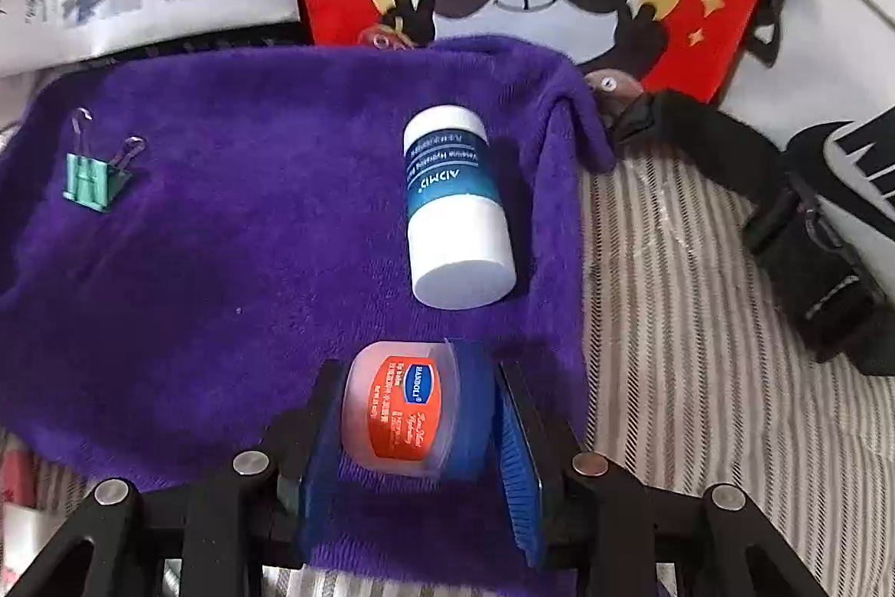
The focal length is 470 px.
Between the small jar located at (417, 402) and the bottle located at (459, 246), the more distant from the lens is the bottle.
